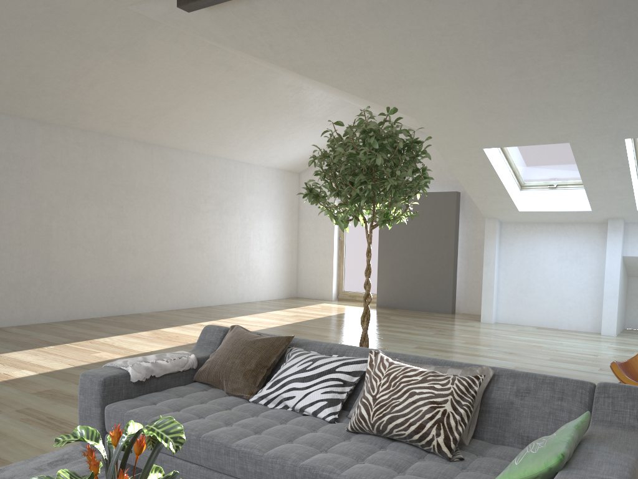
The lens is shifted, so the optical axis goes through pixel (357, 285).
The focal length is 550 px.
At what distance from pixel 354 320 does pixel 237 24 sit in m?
4.71

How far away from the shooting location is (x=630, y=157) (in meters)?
6.70

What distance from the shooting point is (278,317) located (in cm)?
901

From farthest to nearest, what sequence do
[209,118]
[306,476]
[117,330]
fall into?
[209,118] → [117,330] → [306,476]

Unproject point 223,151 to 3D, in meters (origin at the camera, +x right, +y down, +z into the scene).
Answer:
(-2.43, -2.45, 10.10)

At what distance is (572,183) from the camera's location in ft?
26.5

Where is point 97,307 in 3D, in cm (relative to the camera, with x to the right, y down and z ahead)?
(-395, 34, 842)

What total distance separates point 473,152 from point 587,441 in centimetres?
570

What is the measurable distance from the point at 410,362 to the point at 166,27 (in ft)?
18.4

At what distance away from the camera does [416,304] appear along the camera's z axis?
10574 mm

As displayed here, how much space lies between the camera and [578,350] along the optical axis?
6868 mm

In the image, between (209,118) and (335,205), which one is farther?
(209,118)

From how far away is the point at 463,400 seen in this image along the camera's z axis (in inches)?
87.7

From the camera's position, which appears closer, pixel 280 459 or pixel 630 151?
pixel 280 459

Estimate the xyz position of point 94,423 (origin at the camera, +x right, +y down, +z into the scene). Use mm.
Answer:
(-1308, 685, 2752)

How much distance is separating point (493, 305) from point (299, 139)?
4798 mm

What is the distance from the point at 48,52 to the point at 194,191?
3769mm

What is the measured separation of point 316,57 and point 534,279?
16.2 feet

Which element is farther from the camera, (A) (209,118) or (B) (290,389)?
(A) (209,118)

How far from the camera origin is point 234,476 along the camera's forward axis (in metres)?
2.26

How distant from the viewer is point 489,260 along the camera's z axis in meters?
9.05

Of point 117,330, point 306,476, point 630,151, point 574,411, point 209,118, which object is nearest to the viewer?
point 306,476

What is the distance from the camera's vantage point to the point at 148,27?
250 inches
